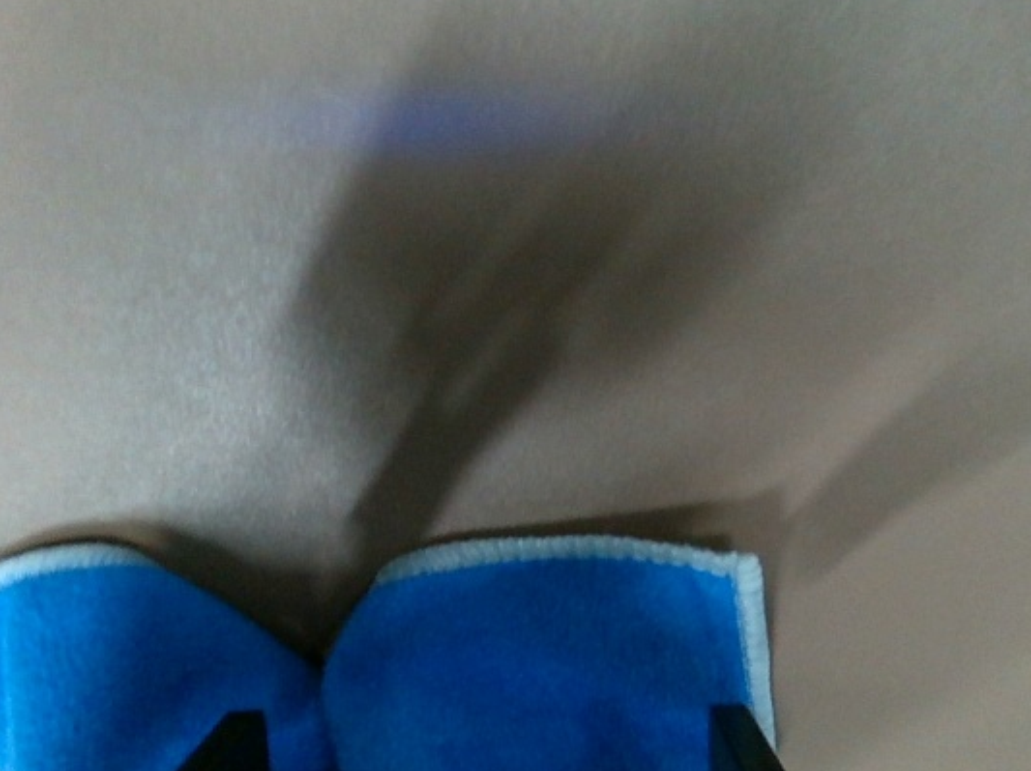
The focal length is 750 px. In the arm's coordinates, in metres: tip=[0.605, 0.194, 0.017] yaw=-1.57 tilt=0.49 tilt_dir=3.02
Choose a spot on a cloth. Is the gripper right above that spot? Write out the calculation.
Cloth: pixel (538, 725)
Spot straight below the gripper: (492, 717)
Gap right in the image ≈ 0.010 m
Gap up in the image ≈ 0.002 m
Image right, in the arm's axes = (cos(yaw), sin(yaw)) = (cos(-1.57), sin(-1.57)) = (0.001, -1.000)
Image up, in the arm's axes = (-sin(yaw), cos(yaw)) = (1.000, 0.001)
Move = gap right · image right + gap up · image up = 0.010 · (0.001, -1.000) + 0.002 · (1.000, 0.001) = (0.002, -0.010) m
Goal = tip + move = (0.605, 0.194) + (0.002, -0.010) = (0.607, 0.184) m
Distance to move = √(0.002² + (-0.010)²) = 0.010 m
Lined up (within 0.02 m)? 0.010 < 0.02, so yes
